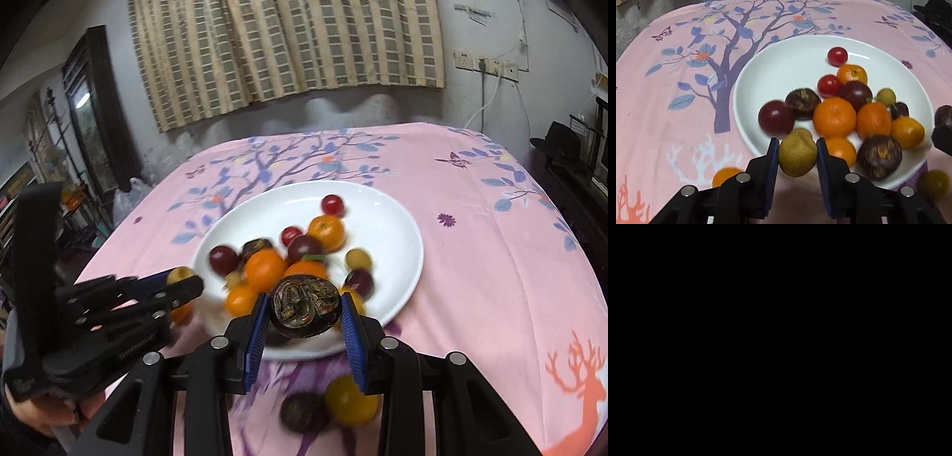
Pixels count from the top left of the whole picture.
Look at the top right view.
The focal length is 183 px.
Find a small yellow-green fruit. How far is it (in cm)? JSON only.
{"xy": [796, 160], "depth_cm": 10.6}
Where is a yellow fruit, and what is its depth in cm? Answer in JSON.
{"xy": [933, 185], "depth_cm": 13.1}
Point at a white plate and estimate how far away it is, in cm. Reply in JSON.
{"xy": [769, 69], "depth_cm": 25.7}
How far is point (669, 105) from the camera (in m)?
0.222
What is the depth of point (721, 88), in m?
0.252
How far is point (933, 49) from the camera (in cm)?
35.2
